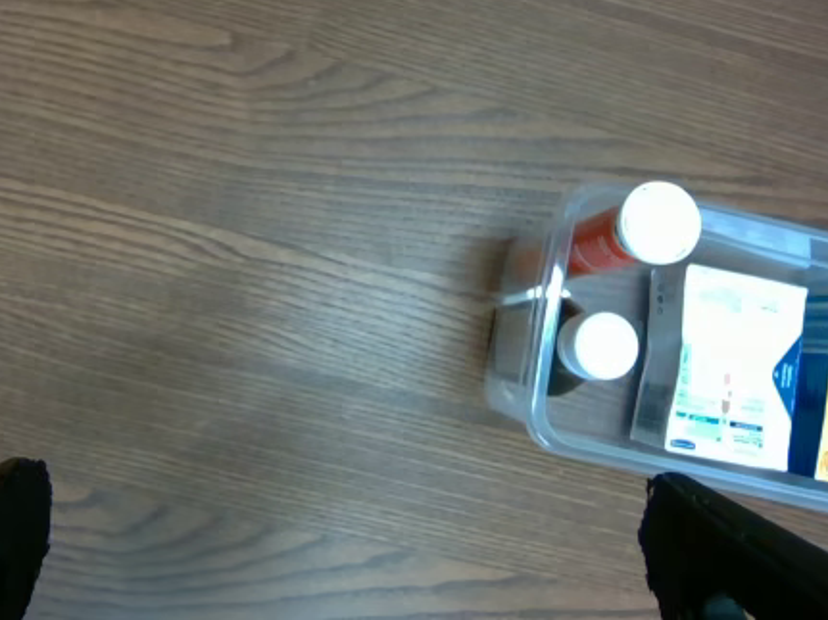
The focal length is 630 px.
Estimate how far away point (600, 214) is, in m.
0.289
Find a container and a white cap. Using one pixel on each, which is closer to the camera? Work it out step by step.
Container: pixel (750, 256), depth ≈ 34.8 cm
White cap: pixel (659, 214), depth ≈ 25.5 cm
Depths: 25.5 < 34.8
Closer to the camera: white cap
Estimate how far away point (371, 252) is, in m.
0.382
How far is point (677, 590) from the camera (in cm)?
8.6
